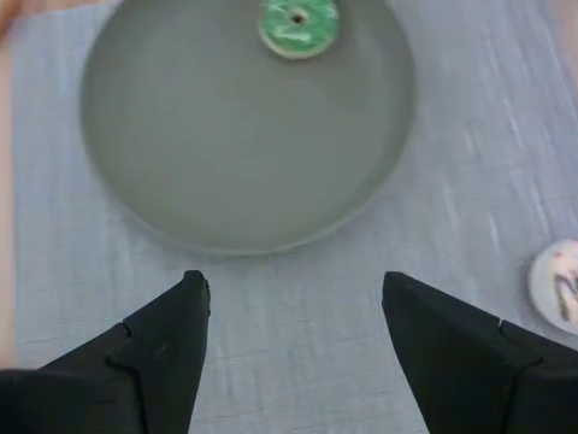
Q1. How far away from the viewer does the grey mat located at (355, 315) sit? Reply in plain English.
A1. In camera coordinates, the grey mat located at (355, 315) has a depth of 22.4 cm.

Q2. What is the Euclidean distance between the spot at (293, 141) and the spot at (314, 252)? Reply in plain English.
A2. Straight-line distance, the spot at (293, 141) to the spot at (314, 252): 6.8 cm.

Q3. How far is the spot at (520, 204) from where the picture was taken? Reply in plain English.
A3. The spot at (520, 204) is at a depth of 23.7 cm.

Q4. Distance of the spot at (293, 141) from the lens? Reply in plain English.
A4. The depth of the spot at (293, 141) is 23.9 cm.

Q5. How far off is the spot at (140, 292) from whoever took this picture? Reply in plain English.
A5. The range from the camera to the spot at (140, 292) is 22.5 cm.

